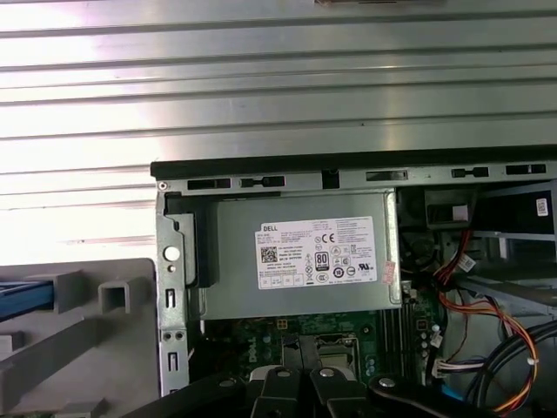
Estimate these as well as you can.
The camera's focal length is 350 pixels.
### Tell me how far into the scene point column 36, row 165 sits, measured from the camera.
About 0.378 m from the camera.

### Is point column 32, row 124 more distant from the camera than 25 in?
No.

